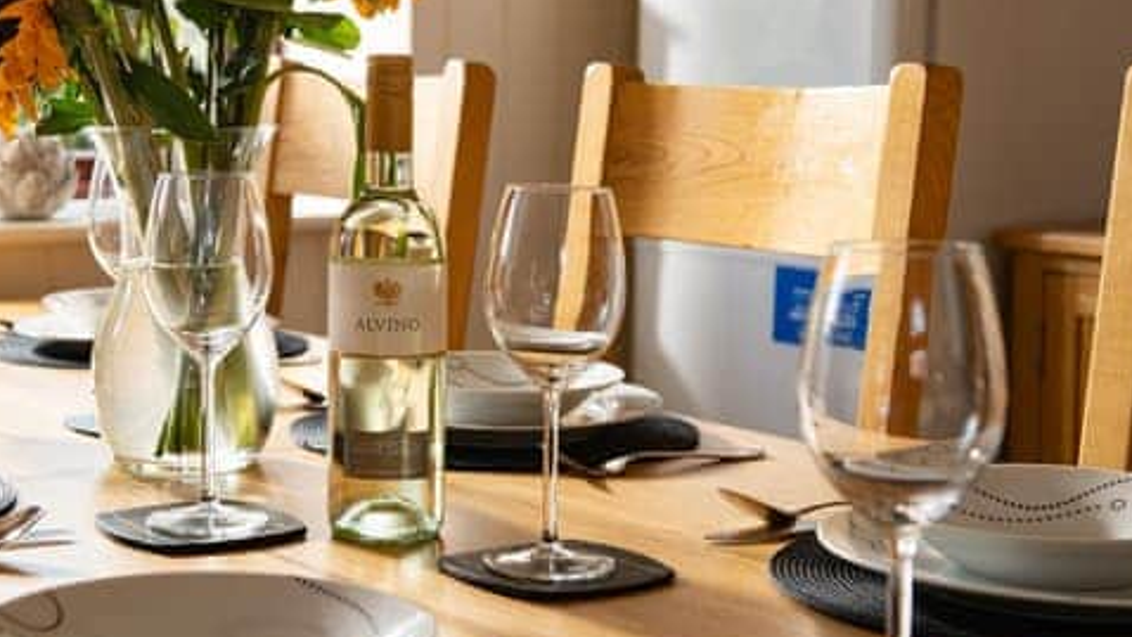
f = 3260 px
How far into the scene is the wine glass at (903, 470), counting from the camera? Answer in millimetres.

1418

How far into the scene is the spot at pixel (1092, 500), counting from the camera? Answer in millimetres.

1907

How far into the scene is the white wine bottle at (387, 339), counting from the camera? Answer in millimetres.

1879

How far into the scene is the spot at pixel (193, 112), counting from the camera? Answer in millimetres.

2065

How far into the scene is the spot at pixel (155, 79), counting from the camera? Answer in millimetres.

2071

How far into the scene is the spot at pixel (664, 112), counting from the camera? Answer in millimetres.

2814

